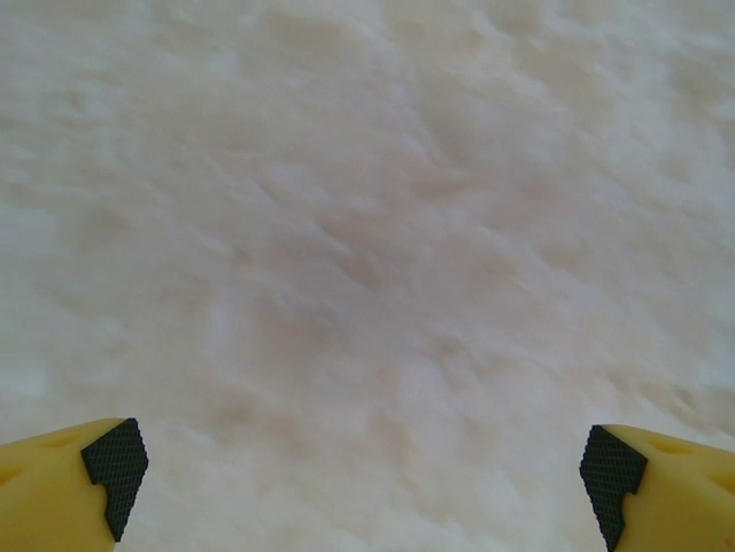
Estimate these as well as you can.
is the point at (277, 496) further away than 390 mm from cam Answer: nope
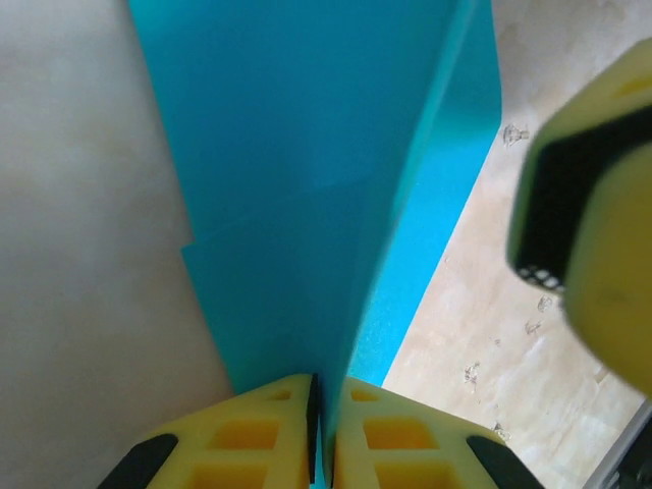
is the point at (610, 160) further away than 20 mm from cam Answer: yep
